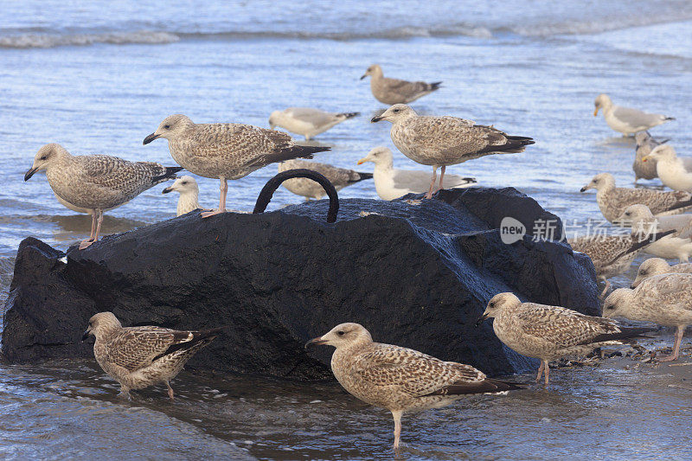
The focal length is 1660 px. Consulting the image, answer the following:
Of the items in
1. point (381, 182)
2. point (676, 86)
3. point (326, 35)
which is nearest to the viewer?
point (381, 182)

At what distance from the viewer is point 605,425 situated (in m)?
9.06

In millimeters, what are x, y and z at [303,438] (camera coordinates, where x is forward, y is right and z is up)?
(8617, -223, -1079)

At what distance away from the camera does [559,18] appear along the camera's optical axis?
224ft

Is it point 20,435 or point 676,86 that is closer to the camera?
point 20,435

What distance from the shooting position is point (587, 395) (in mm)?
10172

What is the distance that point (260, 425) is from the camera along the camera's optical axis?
891 cm

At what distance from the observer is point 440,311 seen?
10258 mm

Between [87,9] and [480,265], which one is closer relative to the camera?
[480,265]

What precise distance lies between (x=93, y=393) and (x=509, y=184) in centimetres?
1286

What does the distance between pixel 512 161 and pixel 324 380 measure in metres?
15.2

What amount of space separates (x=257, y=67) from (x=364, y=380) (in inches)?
1238

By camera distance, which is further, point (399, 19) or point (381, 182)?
point (399, 19)

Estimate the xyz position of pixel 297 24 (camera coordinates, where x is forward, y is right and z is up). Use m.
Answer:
(54.66, -1.61, 6.79)

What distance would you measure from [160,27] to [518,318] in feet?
136

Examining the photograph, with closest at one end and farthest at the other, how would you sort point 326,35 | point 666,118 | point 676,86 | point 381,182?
1. point 381,182
2. point 666,118
3. point 676,86
4. point 326,35

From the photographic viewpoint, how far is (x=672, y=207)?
20781 millimetres

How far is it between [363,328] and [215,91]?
23.5 meters

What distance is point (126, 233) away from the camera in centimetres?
1112

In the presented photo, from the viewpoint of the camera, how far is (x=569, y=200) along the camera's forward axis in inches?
848

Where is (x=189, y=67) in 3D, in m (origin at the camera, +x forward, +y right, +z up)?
(38.97, -3.67, 3.84)

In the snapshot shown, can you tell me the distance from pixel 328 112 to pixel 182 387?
69.4 feet

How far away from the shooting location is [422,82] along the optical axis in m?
35.0
